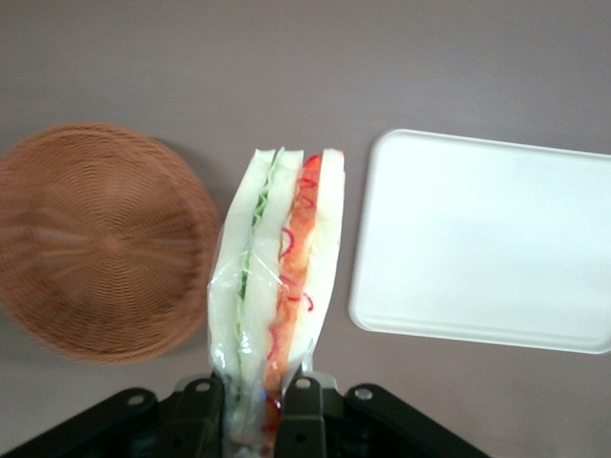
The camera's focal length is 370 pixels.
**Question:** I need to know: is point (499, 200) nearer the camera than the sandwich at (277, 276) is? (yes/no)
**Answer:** no

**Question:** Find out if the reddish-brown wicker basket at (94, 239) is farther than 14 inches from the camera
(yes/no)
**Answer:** yes

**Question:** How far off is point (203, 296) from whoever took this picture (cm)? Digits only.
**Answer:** 46

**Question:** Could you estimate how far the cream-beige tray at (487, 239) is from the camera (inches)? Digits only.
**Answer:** 19

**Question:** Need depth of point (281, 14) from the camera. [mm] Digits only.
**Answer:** 435

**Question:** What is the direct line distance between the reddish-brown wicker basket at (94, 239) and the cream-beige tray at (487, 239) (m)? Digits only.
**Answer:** 0.51

